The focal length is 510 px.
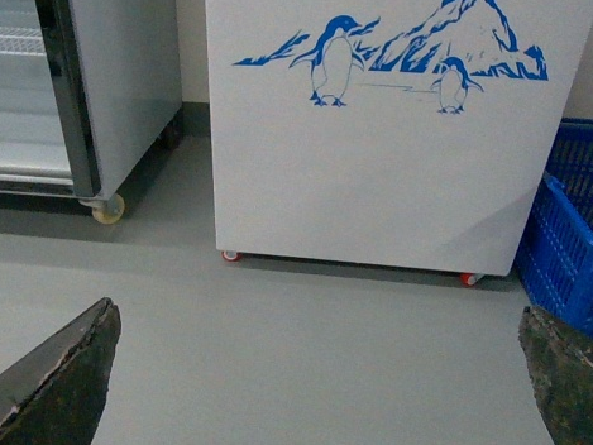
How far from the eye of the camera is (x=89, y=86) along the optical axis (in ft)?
2.559

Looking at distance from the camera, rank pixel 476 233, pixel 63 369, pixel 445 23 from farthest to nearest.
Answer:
pixel 476 233 → pixel 445 23 → pixel 63 369

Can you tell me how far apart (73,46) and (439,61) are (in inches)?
20.95

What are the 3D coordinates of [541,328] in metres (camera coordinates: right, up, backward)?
(0.045, -0.020, -0.096)

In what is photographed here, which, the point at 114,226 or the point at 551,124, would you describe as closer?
the point at 551,124

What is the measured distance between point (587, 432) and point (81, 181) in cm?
87.1

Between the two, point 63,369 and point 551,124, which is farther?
point 551,124

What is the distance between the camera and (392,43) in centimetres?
68.3

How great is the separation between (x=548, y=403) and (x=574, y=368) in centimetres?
1.1

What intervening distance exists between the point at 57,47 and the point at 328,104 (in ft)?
1.352

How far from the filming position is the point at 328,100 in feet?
2.397

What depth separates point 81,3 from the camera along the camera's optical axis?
29.00 inches

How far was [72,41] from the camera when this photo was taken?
73.1 cm

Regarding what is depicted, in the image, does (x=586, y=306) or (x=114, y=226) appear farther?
(x=114, y=226)

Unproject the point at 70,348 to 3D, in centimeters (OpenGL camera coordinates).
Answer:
(-3.7, -2.0, -8.0)

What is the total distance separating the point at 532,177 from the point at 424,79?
0.767 ft

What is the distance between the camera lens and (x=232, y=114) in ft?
2.466

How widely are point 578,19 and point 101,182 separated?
75.2 cm

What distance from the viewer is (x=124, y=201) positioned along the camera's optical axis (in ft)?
3.467

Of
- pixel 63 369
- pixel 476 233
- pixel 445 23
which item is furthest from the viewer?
pixel 476 233

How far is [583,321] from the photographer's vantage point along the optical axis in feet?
2.468

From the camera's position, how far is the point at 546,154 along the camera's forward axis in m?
0.750

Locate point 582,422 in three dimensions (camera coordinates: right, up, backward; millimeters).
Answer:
(47, -33, -85)
